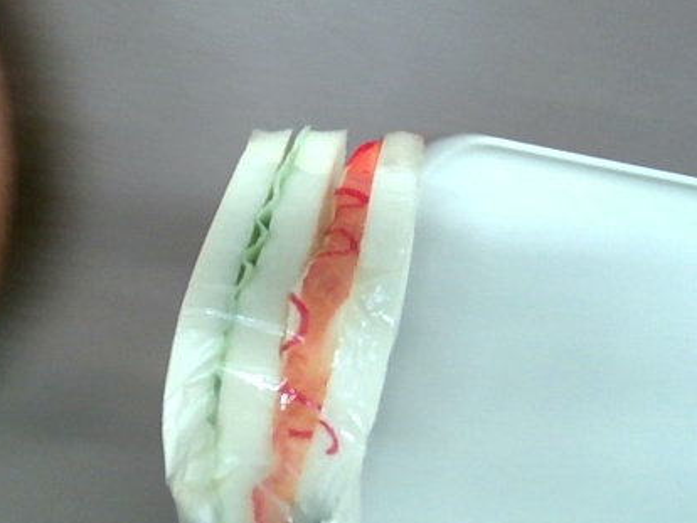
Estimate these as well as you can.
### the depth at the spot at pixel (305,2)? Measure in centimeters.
About 27.0 centimeters.

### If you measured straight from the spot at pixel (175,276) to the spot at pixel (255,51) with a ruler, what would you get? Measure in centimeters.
About 10.3 centimeters.

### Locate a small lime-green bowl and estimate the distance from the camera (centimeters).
I don't see any small lime-green bowl in this image.

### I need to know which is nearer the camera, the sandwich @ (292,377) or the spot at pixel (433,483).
The sandwich @ (292,377).

